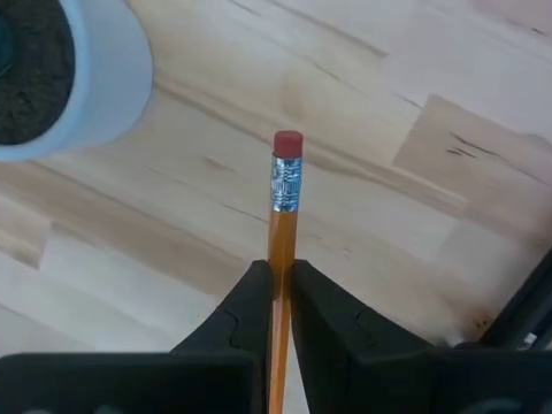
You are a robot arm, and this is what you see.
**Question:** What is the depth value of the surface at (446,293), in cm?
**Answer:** Approximately 25.2 cm

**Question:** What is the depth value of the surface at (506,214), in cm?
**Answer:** Approximately 23.6 cm

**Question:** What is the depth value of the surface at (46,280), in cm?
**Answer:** Approximately 26.6 cm

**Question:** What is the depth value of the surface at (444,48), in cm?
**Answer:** Approximately 21.3 cm

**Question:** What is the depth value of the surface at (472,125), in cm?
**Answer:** Approximately 22.3 cm

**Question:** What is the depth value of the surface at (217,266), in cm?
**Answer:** Approximately 25.6 cm

